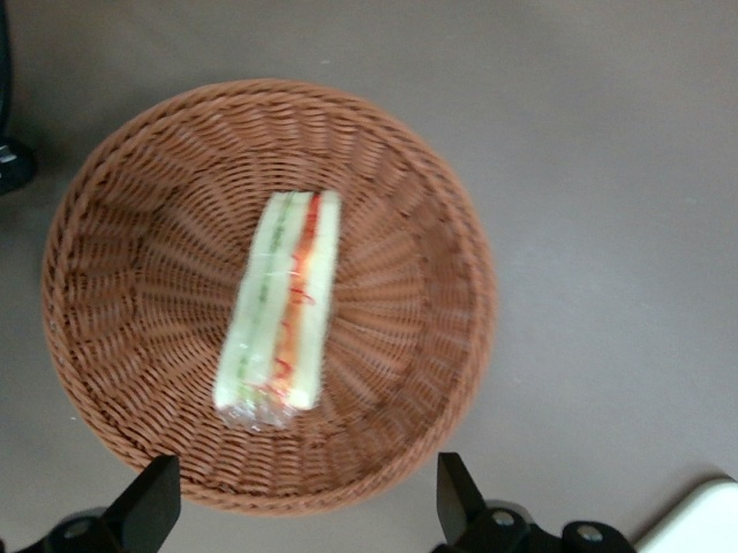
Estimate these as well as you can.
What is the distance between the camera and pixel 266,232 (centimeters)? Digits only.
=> 29.1
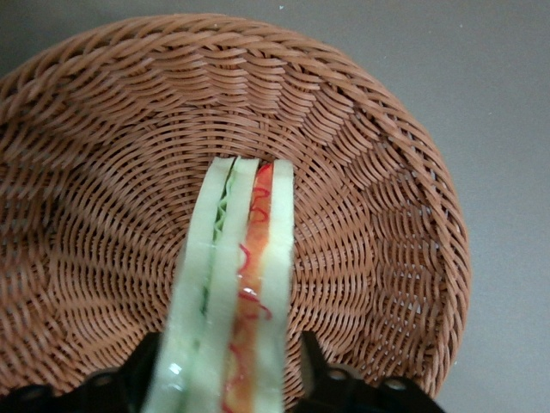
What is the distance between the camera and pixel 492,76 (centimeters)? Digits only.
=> 22.6
